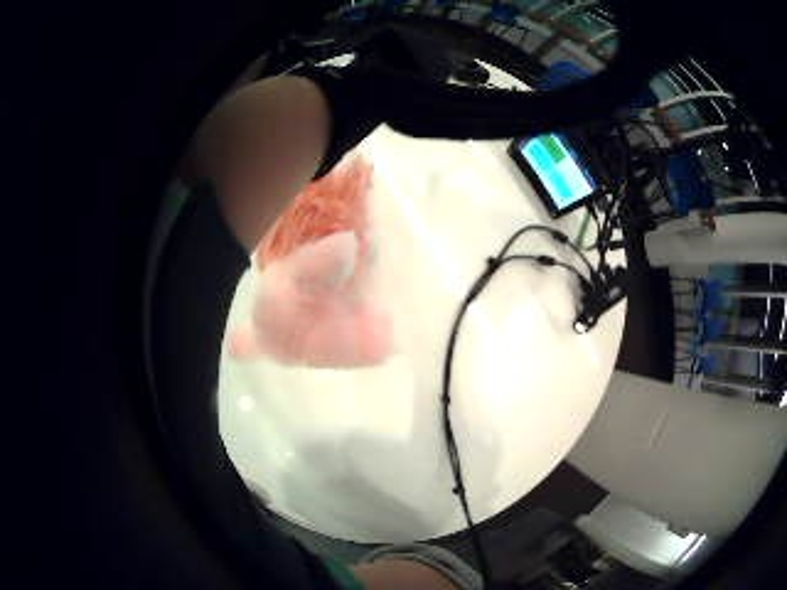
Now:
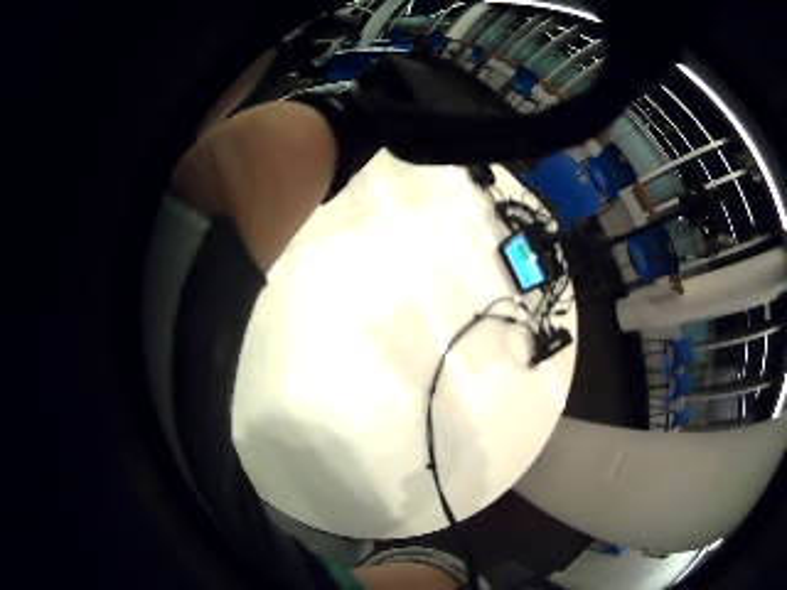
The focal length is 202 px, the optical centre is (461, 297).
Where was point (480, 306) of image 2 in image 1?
[496, 243]
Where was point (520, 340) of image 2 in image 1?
[561, 288]
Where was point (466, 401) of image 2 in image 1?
[486, 394]
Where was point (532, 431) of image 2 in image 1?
[577, 411]
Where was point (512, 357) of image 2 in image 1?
[552, 317]
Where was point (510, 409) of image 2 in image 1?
[550, 391]
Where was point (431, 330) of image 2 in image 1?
[415, 294]
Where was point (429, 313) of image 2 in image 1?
[407, 265]
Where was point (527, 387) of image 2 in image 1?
[573, 356]
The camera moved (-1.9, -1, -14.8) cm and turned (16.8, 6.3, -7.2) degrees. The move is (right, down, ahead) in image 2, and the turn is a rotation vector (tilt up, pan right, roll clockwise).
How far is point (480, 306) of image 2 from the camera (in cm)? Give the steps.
Match in image 1: (496, 243)
Lens distortion: small
Without the rotation = (496, 243) rotated by (-16.8, -6.3, 7.2) degrees = (475, 307)
Parallax in x = 475 - 480 = -5 px, too small to triangulate
Depth ~ 38.5 cm
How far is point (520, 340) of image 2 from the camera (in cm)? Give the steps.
Match in image 1: (561, 288)
Lens distortion: too large to triangulate
Depth ~ 40.9 cm
